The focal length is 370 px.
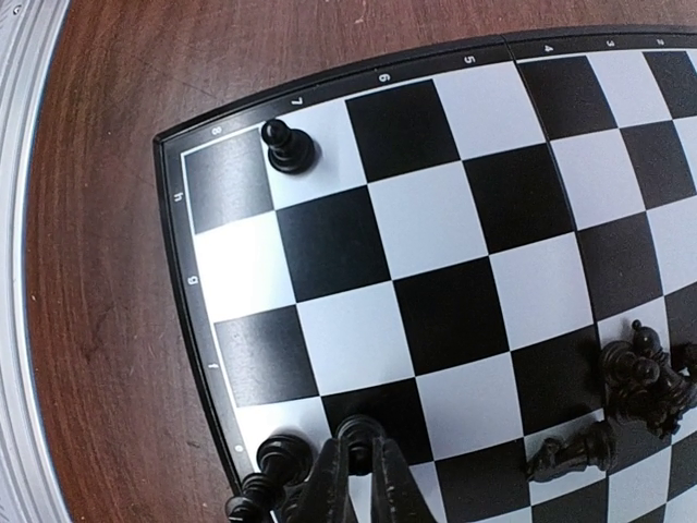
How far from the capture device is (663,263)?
0.101 metres

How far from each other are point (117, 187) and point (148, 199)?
0.075 ft

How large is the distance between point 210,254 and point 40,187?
14.1cm

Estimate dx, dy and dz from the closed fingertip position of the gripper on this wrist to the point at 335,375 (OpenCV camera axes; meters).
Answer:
(-0.007, -0.017, 0.023)

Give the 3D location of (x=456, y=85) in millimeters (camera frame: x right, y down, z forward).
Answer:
(35, -59, 114)

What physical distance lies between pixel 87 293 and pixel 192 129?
98 mm

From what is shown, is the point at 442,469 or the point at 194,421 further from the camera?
the point at 194,421

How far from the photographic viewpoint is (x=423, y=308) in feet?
0.369

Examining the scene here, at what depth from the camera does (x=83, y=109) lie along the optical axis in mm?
155

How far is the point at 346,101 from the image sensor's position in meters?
0.119

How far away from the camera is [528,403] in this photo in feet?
0.349

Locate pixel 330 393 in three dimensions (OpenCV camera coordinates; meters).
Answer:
(-0.008, 0.044, 0.115)

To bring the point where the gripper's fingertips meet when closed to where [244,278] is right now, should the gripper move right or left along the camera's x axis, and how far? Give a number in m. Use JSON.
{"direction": "left", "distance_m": 0.038}

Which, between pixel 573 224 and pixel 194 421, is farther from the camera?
pixel 194 421

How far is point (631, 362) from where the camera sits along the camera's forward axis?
0.302 ft

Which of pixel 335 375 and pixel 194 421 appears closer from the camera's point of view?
pixel 335 375

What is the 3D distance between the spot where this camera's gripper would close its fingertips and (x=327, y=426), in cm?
2.5

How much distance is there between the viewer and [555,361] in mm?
106

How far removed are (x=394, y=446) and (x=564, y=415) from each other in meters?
0.065

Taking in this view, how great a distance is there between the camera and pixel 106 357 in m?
0.146

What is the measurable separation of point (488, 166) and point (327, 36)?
3.49 inches

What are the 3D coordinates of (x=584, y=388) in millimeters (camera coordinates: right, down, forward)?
(78, 44, 104)

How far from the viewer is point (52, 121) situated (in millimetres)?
159

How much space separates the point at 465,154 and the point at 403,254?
0.126 ft

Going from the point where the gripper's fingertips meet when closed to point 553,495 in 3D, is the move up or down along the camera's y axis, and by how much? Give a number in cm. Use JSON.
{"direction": "down", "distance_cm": 3.2}
